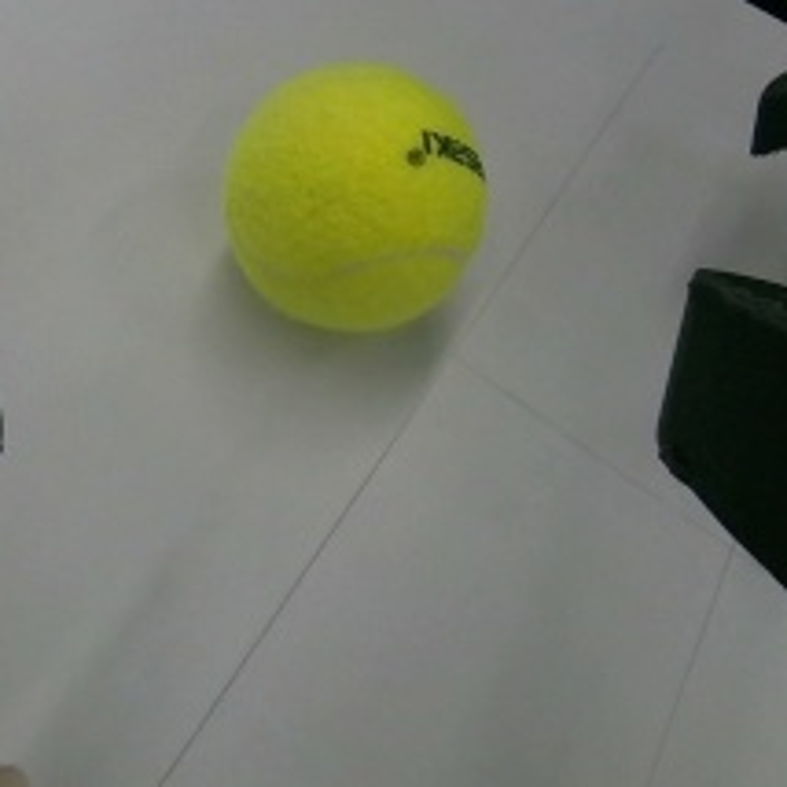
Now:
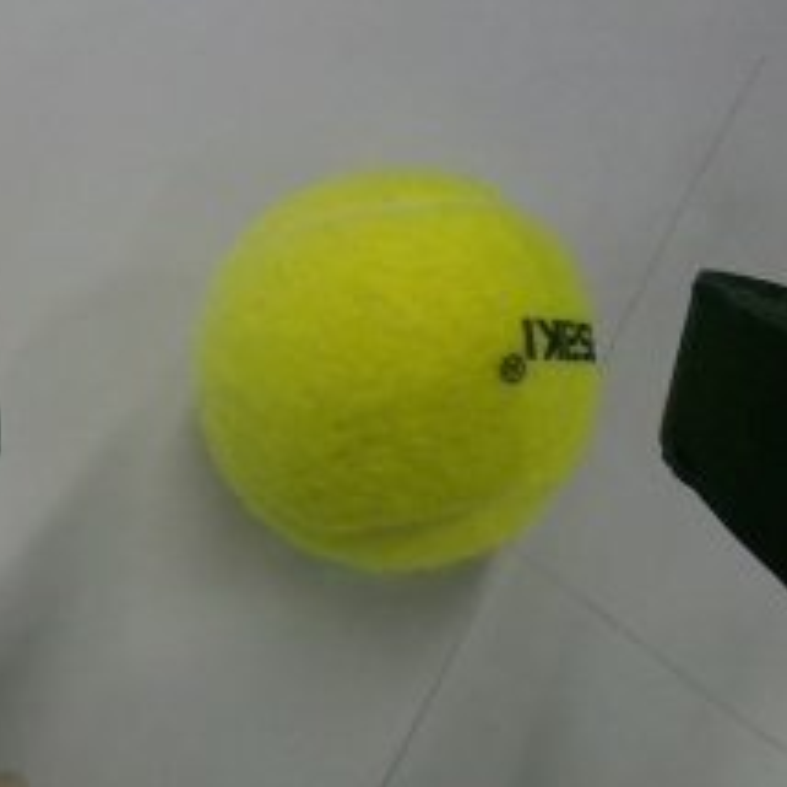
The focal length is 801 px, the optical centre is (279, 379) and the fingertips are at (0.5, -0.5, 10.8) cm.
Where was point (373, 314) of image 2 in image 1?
[330, 126]
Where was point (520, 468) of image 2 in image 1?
[427, 223]
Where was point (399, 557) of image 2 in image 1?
[356, 300]
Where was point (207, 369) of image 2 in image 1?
[231, 186]
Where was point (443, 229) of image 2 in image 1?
[374, 82]
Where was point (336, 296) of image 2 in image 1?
[308, 119]
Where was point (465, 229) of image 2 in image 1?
[388, 82]
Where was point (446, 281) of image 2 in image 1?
[375, 107]
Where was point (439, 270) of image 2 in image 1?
[371, 101]
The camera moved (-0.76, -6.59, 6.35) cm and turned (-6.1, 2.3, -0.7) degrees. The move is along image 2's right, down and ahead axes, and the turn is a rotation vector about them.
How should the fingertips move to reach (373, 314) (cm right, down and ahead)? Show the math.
In image 1: (330, 126)
Lens distortion: small
With the camera's turn undone = (330, 126) rotated by (6.1, -2.3, 0.7) degrees = (303, 30)
Parallax in y = 30 - 314 = -284 px
Pixels from centre = 30 - 379 = -349 px
Depth = (focal length * move down - pixels from centre * move ahead) / parallax = (801 * (-6.59) - (-349) * 6.35) / (-284) = (-5278.59 - (-2216.15)) / (-284) = -3062.44 / (-284) = 10.8 cm
Right of the camera = (x - centre x) * depth / focal length = (373 - 279) * 10.8 / 801 = 1.3 cm
Down from the camera = (y - centre y) * depth / focal length = (314 - 379) * 10.8 / 801 = -0.9 cm
Offset = (right, down, depth) - fingertips = (1.3, -0.9, 10.8) - (0.5, -0.5, 10.8) = (0.8, -0.4, 0.0) cm
Would the fingertips close on that exact spot? yes
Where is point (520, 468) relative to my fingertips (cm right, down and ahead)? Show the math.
In image 1: (427, 223)
Lens distortion: small
With the camera's turn undone = (427, 223) rotated by (6.1, -2.3, 0.7) degrees = (400, 135)
Parallax in y = 135 - 468 = -333 px
Pixels from centre = 135 - 379 = -244 px
Depth = (focal length * move down - pixels from centre * move ahead) / parallax = (801 * (-6.59) - (-244) * 6.35) / (-333) = (-5278.59 - (-1549.4)) / (-333) = -3729.19 / (-333) = 11.2 cm
Right of the camera = (x - centre x) * depth / focal length = (520 - 279) * 11.2 / 801 = 3.4 cm
Down from the camera = (y - centre y) * depth / focal length = (468 - 379) * 11.2 / 801 = 1.2 cm
Offset = (right, down, depth) - fingertips = (3.4, 1.2, 11.2) - (0.5, -0.5, 10.8) = (2.9, 1.7, 0.4) cm
Would the fingertips close on that exact spot? maybe
